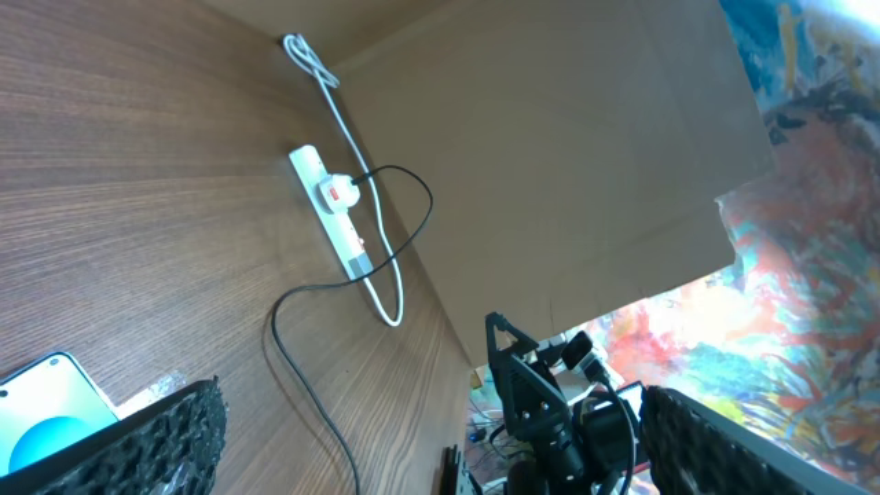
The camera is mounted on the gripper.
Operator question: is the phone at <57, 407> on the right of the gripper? No
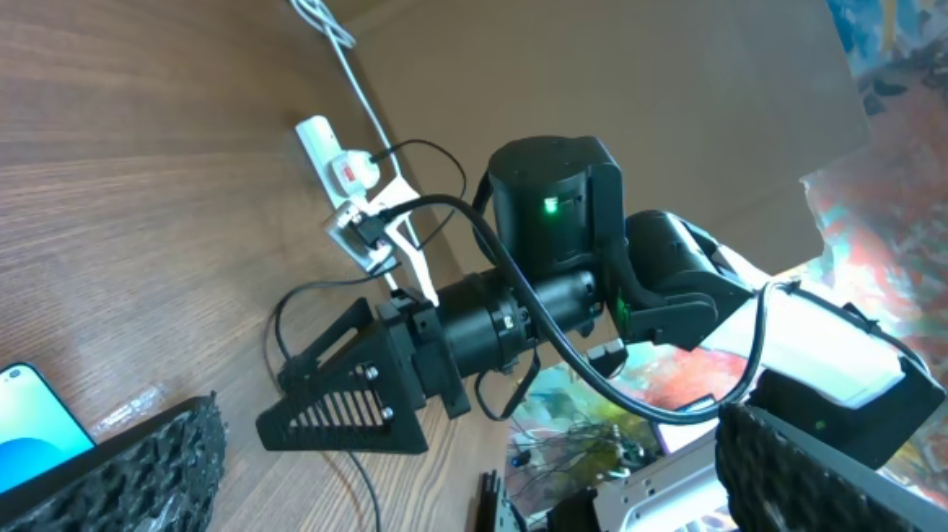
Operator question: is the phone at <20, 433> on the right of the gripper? No
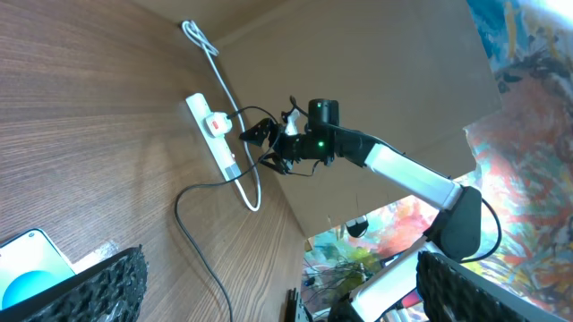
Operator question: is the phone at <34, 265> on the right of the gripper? No
